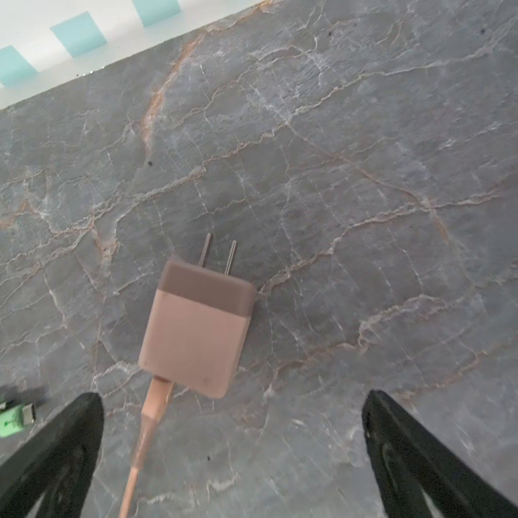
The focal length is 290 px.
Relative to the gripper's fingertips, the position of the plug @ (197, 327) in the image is higher.
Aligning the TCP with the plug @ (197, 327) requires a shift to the left.
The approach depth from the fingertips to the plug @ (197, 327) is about 0.03 m.
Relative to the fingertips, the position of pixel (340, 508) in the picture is lower.
